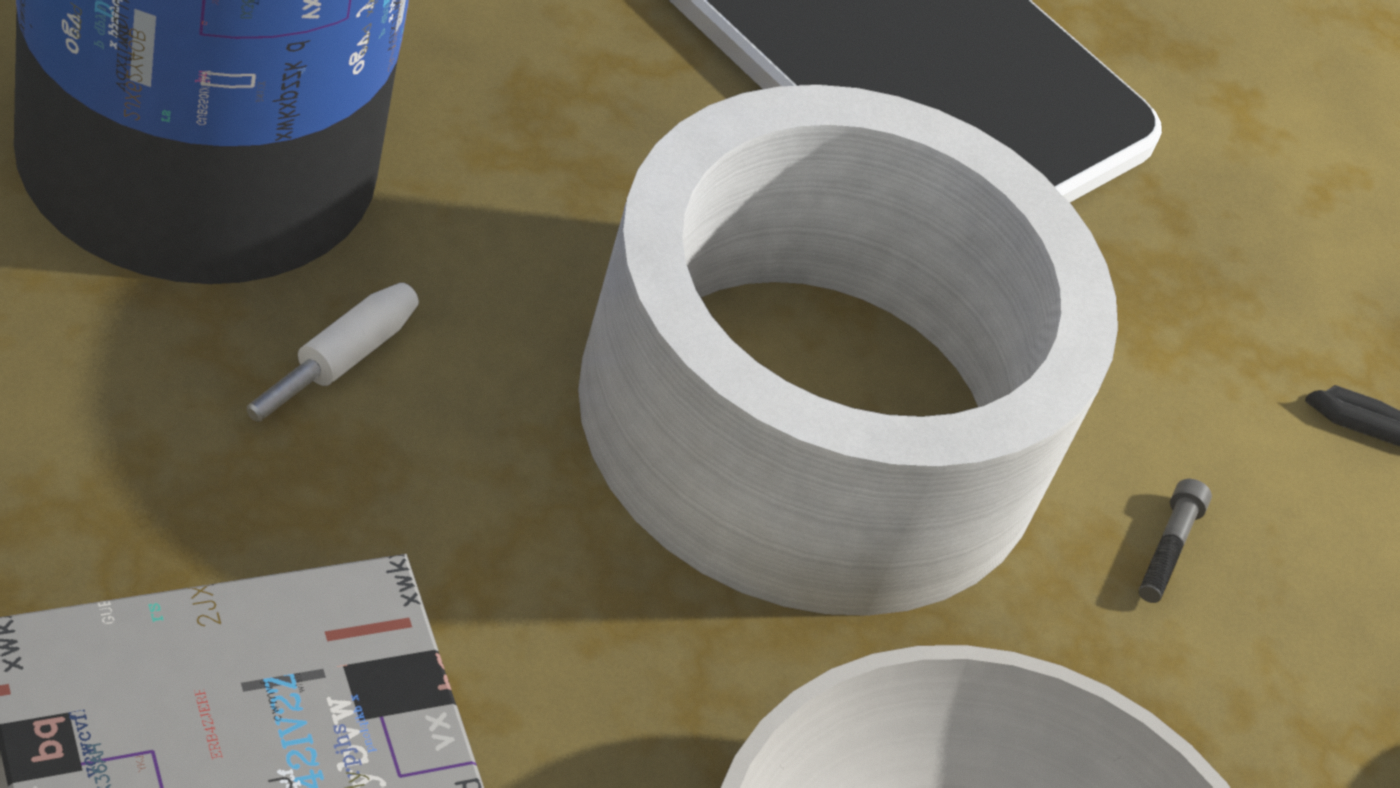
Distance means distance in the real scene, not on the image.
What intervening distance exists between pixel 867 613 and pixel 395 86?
164mm

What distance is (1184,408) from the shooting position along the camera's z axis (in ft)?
1.828

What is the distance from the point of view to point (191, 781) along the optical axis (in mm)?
416

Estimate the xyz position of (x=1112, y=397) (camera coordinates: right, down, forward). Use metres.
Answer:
(0.089, 0.001, 0.554)

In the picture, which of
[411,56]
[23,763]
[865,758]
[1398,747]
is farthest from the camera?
[411,56]

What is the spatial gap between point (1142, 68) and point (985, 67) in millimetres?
49

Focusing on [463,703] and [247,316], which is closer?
[463,703]

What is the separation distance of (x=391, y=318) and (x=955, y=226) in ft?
0.387

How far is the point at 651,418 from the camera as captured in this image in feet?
1.593

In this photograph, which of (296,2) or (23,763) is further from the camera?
(296,2)

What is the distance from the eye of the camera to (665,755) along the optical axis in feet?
1.546

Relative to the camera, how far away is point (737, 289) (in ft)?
1.807

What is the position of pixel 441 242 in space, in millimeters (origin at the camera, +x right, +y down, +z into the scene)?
(-55, -32, 541)

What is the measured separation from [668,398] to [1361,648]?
6.20 inches

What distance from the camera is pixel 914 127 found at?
0.524 m

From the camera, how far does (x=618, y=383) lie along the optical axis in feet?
1.620

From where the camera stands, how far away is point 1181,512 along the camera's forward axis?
0.529 metres
